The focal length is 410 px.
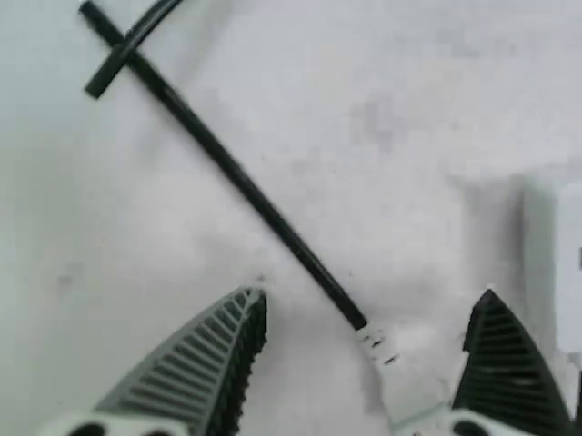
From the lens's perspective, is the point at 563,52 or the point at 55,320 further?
the point at 55,320

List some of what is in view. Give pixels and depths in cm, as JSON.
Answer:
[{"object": "thin round black lead", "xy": [236, 182], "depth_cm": 12.5}]

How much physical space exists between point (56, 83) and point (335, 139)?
0.271ft

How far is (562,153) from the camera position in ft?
0.376

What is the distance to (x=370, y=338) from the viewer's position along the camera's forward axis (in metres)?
0.140

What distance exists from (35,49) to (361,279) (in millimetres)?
119

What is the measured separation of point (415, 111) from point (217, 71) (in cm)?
5.6

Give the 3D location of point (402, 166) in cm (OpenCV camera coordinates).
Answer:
(3.5, -1.4, 12.1)

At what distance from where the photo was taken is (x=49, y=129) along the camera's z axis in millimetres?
126

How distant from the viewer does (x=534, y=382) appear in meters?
0.087

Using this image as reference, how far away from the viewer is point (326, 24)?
110 millimetres

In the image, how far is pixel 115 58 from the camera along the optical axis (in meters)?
0.114

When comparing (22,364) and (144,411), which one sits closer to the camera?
(144,411)

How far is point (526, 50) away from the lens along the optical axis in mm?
107

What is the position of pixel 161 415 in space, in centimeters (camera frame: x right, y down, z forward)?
(-2.4, 4.0, 8.2)

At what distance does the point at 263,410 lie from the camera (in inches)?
6.12
